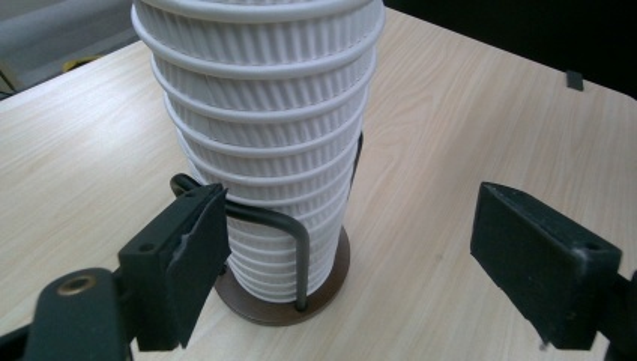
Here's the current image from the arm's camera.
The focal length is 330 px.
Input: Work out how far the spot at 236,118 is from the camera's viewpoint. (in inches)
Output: 3.8 in
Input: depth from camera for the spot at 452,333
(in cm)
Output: 23.3 cm
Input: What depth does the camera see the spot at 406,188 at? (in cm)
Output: 31.4 cm
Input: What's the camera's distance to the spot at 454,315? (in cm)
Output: 24.2 cm
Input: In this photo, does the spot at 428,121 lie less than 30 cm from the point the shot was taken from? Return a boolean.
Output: false
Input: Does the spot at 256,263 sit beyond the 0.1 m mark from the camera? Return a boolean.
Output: true
